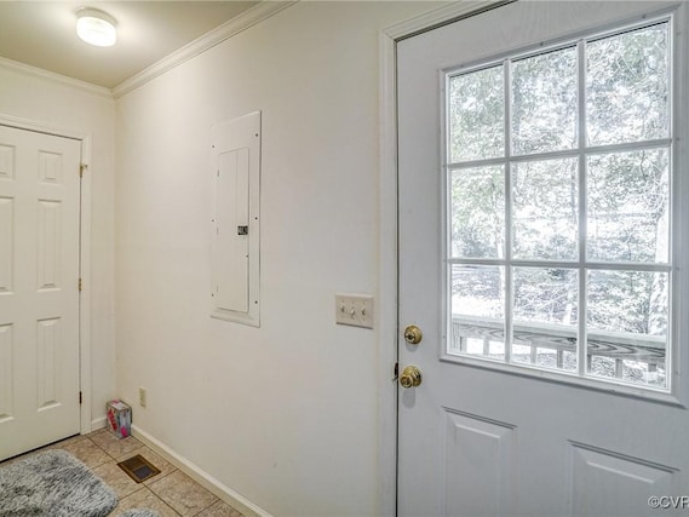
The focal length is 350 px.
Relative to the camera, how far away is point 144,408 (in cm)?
234

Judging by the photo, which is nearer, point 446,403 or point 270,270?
point 446,403

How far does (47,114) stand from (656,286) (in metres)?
3.27

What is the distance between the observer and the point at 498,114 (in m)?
1.07

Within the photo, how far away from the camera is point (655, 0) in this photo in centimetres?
86

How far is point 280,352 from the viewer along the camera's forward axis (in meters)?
1.59

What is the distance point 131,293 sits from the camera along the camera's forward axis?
245 centimetres

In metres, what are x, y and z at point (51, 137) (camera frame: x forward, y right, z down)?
(2.29, -1.98, -0.82)

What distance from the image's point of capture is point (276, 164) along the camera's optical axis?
159 cm

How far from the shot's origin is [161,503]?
1794mm

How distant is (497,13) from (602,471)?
4.34 feet

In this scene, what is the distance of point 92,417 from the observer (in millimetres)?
2486

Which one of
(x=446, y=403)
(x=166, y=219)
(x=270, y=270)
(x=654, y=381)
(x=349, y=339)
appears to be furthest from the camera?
(x=166, y=219)

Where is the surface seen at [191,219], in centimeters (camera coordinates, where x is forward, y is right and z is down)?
(201, -90, -23)

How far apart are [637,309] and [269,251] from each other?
4.35 feet

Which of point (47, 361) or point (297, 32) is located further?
point (47, 361)

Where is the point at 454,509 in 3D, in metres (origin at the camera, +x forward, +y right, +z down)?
(1.14, 0.36, 0.82)

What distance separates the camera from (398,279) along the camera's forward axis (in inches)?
48.5

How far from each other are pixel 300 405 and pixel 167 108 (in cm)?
194

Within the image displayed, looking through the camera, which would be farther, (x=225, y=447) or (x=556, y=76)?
(x=225, y=447)

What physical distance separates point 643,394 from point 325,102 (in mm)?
1390

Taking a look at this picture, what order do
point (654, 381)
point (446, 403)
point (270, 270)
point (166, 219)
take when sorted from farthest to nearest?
point (166, 219) > point (270, 270) > point (446, 403) > point (654, 381)

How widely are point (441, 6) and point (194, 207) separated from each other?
1559mm
